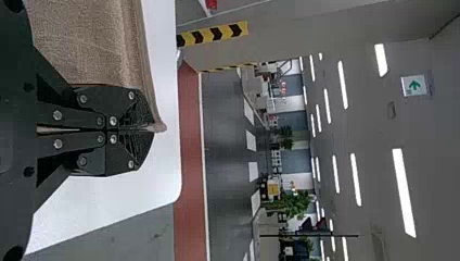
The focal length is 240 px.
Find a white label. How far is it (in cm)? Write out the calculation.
Position in the image: (414, 83)
Edges: (413, 75), (415, 95)
Size in the image = sqrt((415 - 413)**2 + (95 - 75)**2) = 20 px
True size ~ 22.2 cm
Distance = focal length * true size / size in the image = 240 * 22.2 / 20 = 266.4 cm
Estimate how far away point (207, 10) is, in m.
2.10
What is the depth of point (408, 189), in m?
3.29
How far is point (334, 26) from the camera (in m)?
2.22
